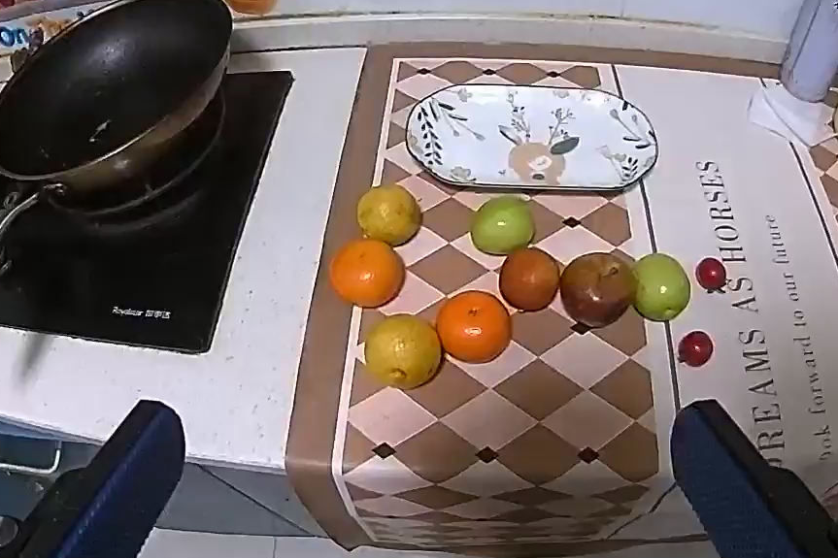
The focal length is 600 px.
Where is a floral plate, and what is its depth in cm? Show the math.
Location: (471, 134)
Edge pixels: (406, 132), (657, 144)
Size in the image = √((657 - 406)² + (144 - 132)²) = 251 px
Actual size ≈ 27.8 cm
Depth = focal length · actual size / size in the image = 600 · 27.8 / 251 = 66.5 cm
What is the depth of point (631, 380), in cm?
48.3
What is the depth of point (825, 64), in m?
0.638
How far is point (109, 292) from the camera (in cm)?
55.5
